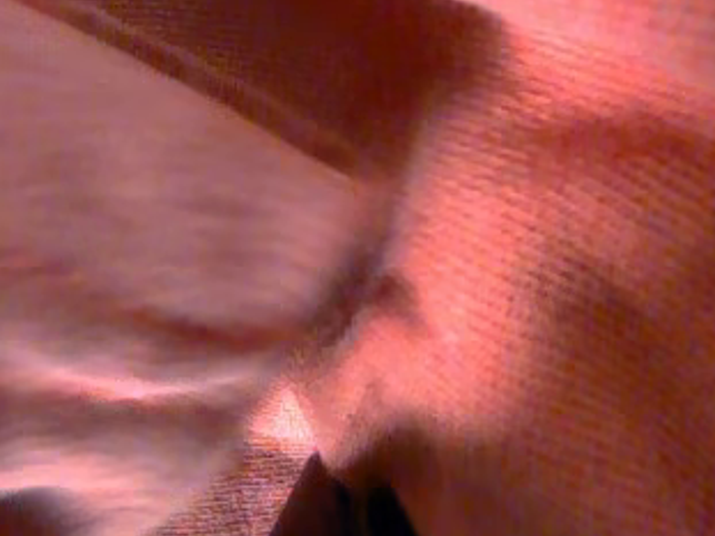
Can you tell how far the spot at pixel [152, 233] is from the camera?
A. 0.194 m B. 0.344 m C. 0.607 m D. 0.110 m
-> D
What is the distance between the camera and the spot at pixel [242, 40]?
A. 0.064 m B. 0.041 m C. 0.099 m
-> C
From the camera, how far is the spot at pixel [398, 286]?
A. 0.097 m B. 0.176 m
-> A
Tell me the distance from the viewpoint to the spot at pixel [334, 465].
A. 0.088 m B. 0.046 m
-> A
